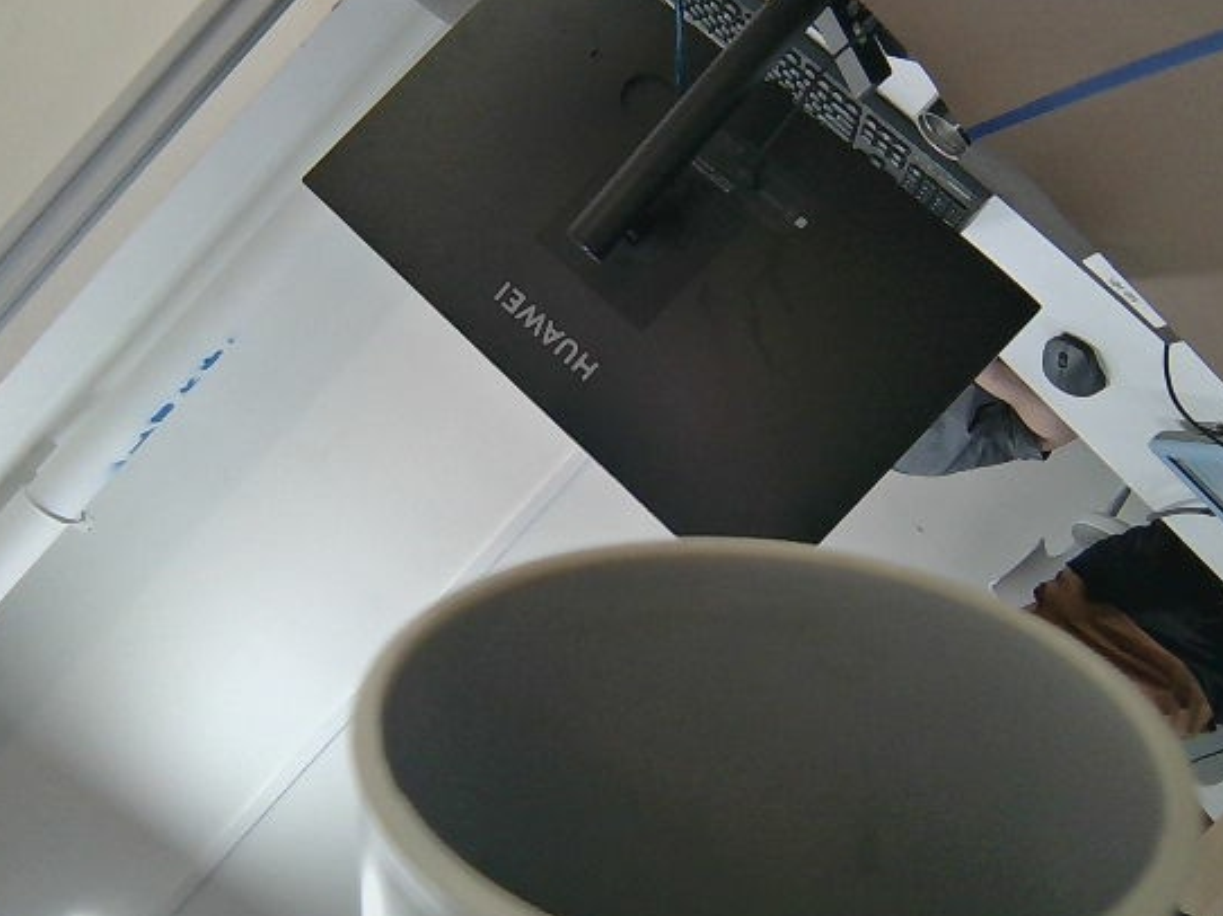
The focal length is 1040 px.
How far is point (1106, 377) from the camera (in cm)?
120.3
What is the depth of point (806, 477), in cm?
77.6
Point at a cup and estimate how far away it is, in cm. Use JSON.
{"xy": [693, 761], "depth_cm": 15.3}
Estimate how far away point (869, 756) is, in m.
0.145
